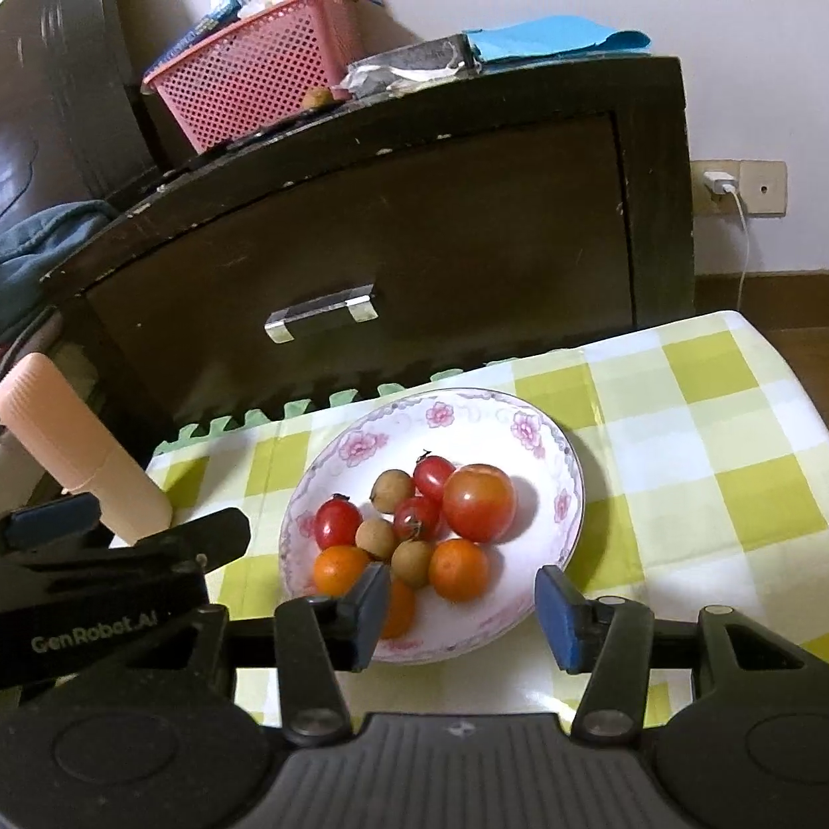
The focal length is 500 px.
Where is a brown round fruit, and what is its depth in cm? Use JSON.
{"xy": [391, 486], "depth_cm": 30.0}
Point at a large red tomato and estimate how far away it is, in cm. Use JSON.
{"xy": [480, 492], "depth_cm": 26.1}
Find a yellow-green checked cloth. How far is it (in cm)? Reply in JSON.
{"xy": [720, 486], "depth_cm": 26.4}
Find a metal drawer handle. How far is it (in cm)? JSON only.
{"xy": [348, 306], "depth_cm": 33.7}
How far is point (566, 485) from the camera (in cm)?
26.6
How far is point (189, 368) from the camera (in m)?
0.408
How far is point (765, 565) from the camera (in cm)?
22.6
